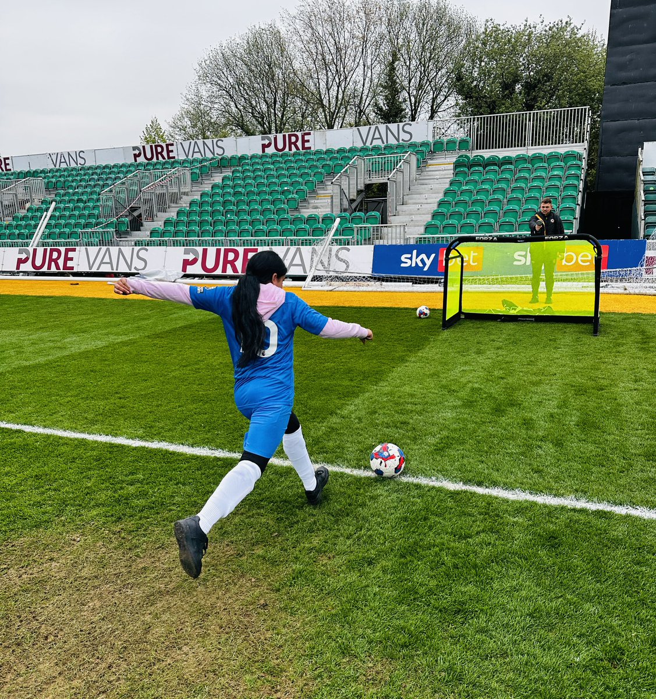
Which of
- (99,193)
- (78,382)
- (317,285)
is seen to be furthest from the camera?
(99,193)

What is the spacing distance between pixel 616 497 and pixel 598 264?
5656 millimetres

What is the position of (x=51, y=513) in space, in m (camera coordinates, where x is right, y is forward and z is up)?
(-1.89, 3.78, -1.12)

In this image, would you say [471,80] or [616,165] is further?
[471,80]

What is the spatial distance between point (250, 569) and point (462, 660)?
1.29 meters

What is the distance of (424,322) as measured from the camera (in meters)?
10.2

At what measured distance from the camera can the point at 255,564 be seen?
127 inches

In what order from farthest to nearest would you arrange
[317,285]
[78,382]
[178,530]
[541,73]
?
[541,73] > [317,285] > [78,382] > [178,530]

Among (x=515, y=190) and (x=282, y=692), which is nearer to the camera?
(x=282, y=692)

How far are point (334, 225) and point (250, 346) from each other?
13.2 metres

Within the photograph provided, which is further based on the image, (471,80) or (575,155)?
(471,80)

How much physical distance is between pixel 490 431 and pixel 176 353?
5030 millimetres

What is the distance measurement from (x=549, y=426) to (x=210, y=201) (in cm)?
2059

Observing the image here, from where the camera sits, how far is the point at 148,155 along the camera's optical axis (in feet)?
97.5

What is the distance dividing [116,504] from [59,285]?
625 inches

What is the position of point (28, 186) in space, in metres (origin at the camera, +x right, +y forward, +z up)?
(-15.47, 28.50, 8.43)

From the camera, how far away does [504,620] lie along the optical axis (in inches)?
105

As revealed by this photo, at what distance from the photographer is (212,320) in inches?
431

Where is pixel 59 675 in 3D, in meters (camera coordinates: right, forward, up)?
(-1.19, 2.45, -1.45)

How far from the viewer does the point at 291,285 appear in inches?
639

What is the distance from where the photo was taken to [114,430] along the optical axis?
206 inches

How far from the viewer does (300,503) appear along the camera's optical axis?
3.88m

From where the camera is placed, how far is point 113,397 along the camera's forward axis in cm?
623
